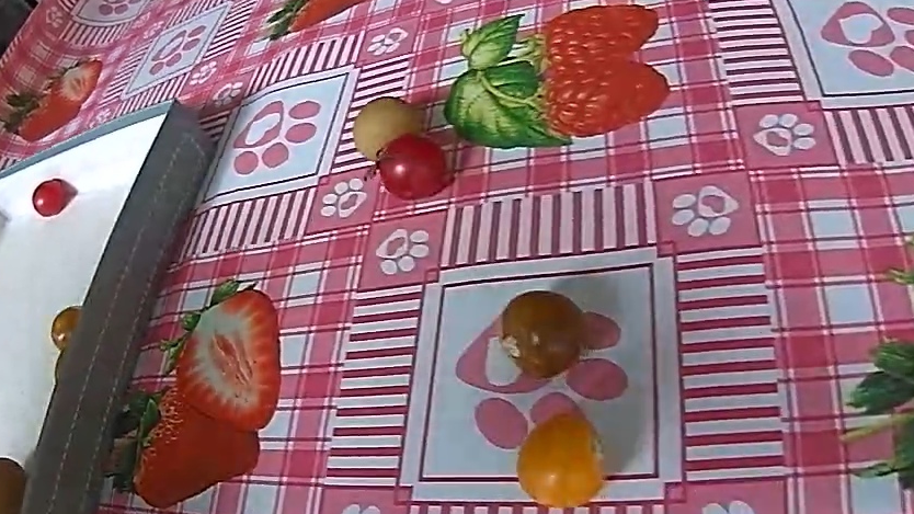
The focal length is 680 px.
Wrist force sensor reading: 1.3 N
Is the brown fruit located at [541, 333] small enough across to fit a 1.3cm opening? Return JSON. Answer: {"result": false}
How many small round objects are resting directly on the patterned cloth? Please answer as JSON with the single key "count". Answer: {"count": 4}
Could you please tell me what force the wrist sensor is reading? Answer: The wrist force sensor is reading 1.3 N.
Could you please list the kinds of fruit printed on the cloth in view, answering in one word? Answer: Strawberries
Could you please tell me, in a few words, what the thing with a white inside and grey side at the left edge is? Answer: An open box
